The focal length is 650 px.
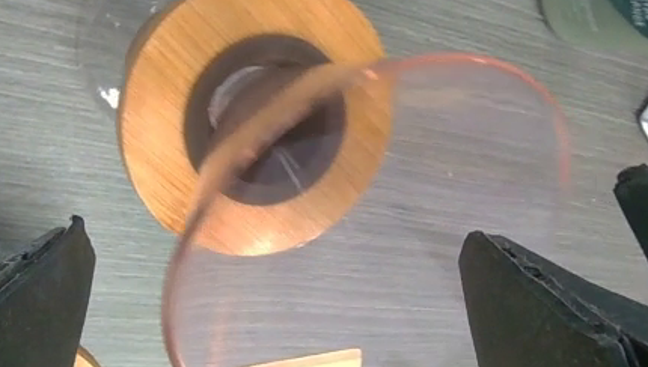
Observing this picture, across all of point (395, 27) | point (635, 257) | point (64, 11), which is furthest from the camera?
point (635, 257)

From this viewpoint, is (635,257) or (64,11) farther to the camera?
(635,257)

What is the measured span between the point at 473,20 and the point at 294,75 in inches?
9.84

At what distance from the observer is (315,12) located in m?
0.218

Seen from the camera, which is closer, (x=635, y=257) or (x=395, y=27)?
(x=395, y=27)

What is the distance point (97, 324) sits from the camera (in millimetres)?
372

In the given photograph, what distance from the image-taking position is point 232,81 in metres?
0.213

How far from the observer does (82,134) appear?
33.6 cm

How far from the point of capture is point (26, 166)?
32.7 centimetres

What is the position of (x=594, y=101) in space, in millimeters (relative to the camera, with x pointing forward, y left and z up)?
(502, -205, 63)

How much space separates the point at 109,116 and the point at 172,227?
14.5 cm

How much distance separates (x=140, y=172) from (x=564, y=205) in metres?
0.399

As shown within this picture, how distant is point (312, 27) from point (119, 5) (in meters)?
0.149

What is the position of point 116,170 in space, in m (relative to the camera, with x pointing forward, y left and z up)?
(0.350, 0.113, 0.007)

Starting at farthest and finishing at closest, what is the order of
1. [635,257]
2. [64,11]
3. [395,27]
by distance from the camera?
[635,257]
[395,27]
[64,11]

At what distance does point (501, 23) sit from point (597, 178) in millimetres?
170

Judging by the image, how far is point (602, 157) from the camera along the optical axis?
52.4cm

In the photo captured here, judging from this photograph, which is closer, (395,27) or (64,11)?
(64,11)

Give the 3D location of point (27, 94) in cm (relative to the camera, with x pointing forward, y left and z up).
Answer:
(31.7, 14.8, 4.5)

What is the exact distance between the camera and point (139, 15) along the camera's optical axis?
32.8 cm

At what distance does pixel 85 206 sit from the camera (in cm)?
34.8

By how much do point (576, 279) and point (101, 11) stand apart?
281 millimetres

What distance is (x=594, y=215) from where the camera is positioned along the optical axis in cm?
54.3
